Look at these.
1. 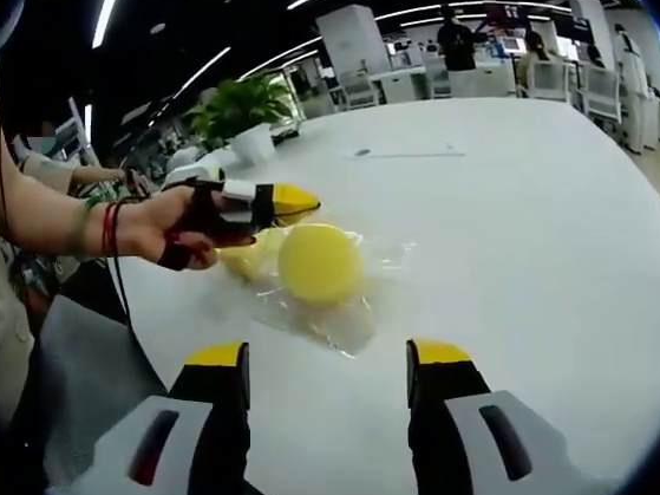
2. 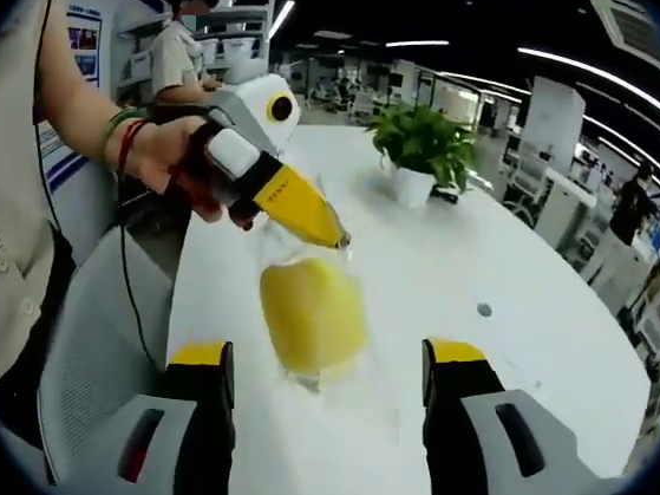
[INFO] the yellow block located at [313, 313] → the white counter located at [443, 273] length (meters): 0.489
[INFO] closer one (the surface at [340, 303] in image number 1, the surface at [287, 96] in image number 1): surface at [340, 303] in image number 1
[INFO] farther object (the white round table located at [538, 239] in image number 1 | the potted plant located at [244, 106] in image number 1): potted plant
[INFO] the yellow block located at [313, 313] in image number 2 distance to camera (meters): 0.134
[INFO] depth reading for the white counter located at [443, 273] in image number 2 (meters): 0.539
